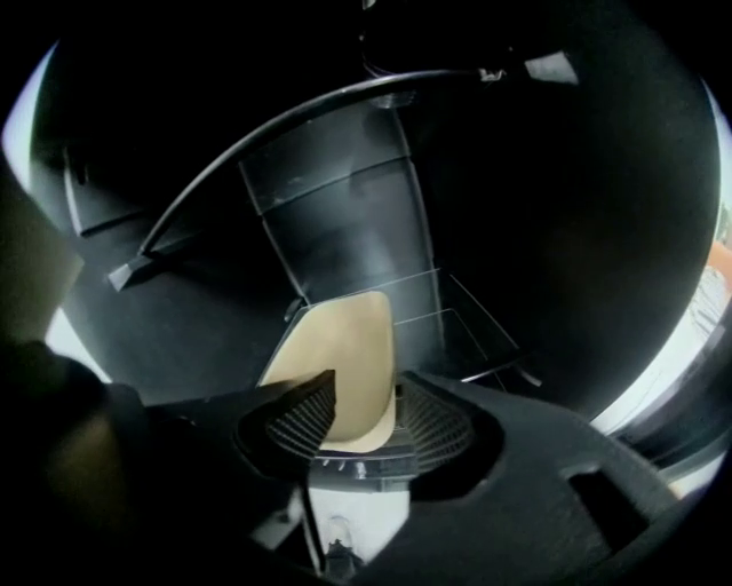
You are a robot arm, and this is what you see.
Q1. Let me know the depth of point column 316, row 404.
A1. About 8 centimeters

